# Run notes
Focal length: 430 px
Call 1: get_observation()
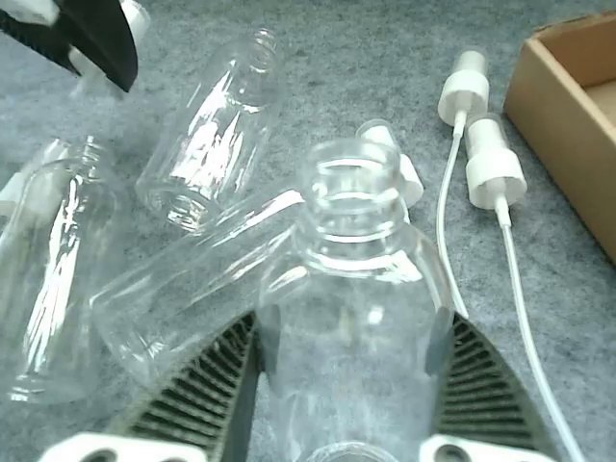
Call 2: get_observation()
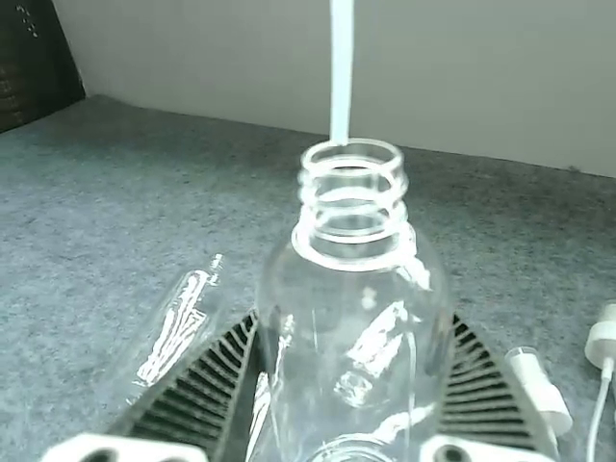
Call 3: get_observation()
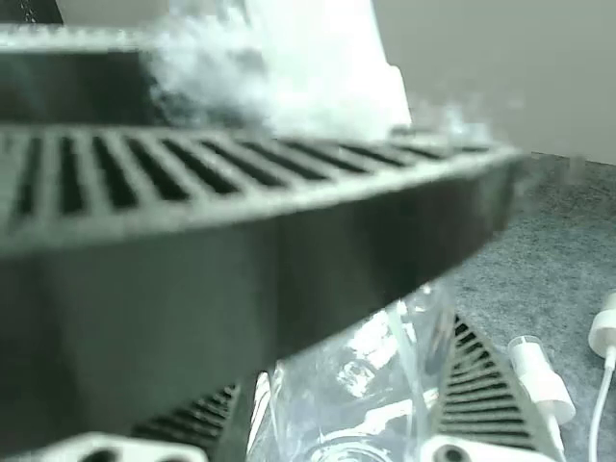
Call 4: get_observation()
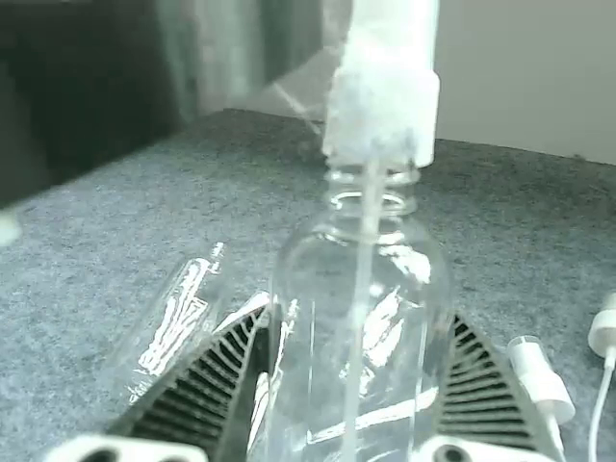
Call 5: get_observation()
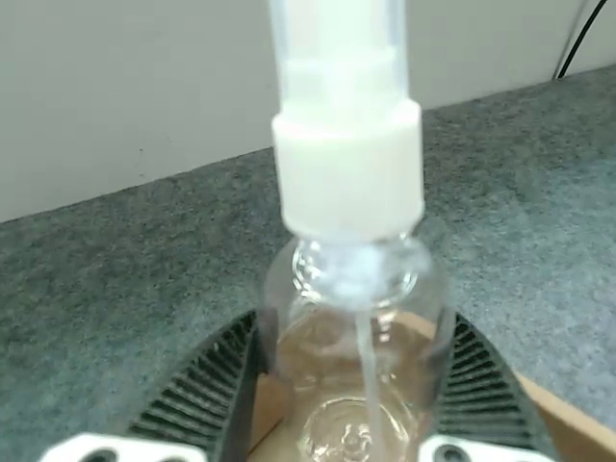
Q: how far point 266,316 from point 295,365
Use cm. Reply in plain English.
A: I'd say 1.4 centimeters.
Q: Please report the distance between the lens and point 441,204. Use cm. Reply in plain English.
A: Around 25.0 centimeters.
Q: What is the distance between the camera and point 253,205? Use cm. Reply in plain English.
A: Maybe 26.2 centimeters.
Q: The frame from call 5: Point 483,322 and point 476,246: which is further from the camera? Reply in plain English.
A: Farther: point 476,246
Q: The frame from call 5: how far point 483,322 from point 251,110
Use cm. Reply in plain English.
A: Approximately 18.8 centimeters.
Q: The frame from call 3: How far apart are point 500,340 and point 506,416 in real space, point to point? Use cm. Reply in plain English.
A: roughly 18.8 centimeters
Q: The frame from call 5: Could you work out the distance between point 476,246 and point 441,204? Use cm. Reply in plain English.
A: Approximately 3.6 centimeters.
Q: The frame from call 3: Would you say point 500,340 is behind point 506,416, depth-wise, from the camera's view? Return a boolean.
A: True
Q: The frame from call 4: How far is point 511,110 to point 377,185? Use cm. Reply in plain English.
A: My estimate is 38.8 centimeters.
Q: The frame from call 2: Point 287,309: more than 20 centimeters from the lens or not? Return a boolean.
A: False
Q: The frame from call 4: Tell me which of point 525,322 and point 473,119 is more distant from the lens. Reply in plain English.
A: It would be point 473,119.
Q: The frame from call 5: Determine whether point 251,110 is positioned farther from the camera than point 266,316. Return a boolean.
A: True
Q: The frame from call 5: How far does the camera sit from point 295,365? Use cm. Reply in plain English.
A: It's about 10.6 centimeters away.
